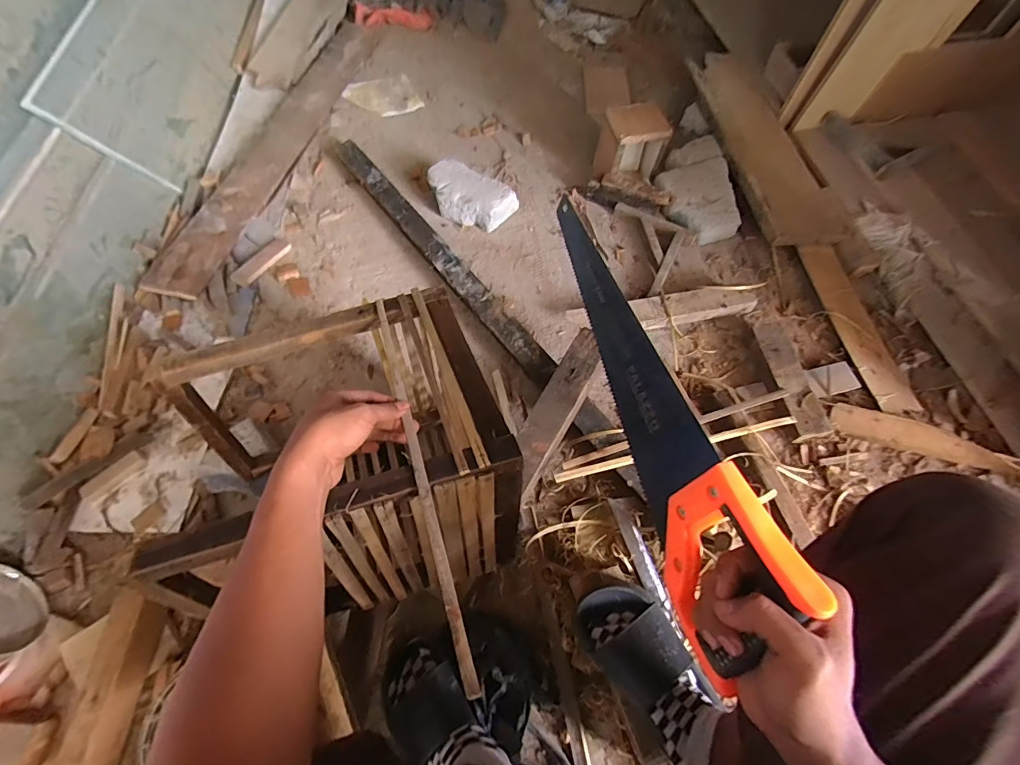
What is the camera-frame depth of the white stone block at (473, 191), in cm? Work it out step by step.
Edges: (427, 170), (515, 213)
Physical span across the view ≈ 23.5 cm
Span in the image = sqrt((515 - 427)^2 + (213 - 170)^2) = 98 px
Focal length ≈ 440 px
Depth = focal length * physical span / span in the image = 440 * 23.5 / 98 = 105.5 cm
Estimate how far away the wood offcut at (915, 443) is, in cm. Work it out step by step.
Edges: (829, 415), (1019, 466)
Physical span across the view ≈ 37.6 cm
Span in the image = sqrt((1019 - 829)^2 + (466 - 415)^2) = 197 px
Depth = focal length * physical span / span in the image = 440 * 37.6 / 197 = 84.0 cm
